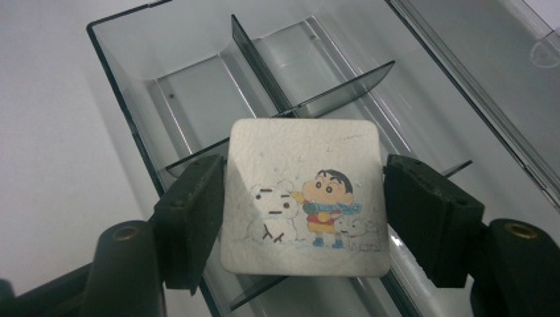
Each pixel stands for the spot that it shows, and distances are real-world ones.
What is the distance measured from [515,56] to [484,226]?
0.557 ft

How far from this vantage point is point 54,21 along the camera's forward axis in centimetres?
16.5

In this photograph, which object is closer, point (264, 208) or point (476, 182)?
point (264, 208)

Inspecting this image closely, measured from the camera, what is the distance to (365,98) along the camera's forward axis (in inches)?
6.35

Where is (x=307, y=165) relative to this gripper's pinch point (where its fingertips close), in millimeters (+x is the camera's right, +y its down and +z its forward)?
(0, -4, -16)

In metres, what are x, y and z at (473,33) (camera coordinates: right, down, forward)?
(0.124, -0.079, 0.182)

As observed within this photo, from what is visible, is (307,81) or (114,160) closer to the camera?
(114,160)

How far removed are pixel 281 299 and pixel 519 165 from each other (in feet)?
0.474

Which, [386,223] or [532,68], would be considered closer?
[386,223]

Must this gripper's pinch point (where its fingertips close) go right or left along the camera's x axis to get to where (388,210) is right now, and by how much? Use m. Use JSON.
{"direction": "right", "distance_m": 0.026}

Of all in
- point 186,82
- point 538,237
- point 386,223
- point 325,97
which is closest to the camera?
point 538,237

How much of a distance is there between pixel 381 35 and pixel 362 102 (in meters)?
0.051

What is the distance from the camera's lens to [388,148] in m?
0.153

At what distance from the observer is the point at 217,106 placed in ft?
0.508

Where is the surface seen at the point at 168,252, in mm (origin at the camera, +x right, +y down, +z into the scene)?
(-26, 22, 67)

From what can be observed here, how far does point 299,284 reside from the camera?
5.06 inches

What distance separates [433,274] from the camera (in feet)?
0.236

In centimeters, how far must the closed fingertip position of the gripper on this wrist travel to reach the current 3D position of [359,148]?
2.6

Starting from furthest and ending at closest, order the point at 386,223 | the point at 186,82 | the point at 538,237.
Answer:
the point at 186,82 → the point at 386,223 → the point at 538,237

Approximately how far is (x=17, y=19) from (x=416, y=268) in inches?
9.99

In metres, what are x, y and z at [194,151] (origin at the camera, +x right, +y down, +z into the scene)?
(-0.043, -0.003, 0.146)

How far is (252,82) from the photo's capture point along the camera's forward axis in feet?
0.525

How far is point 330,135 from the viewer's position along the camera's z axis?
0.099 meters

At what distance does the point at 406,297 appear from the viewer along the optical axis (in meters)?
0.129

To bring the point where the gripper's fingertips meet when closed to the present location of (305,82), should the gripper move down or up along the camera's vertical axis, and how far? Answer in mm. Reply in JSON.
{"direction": "up", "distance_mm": 49}

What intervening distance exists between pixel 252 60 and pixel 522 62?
0.547 feet

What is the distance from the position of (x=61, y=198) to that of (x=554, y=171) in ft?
0.830
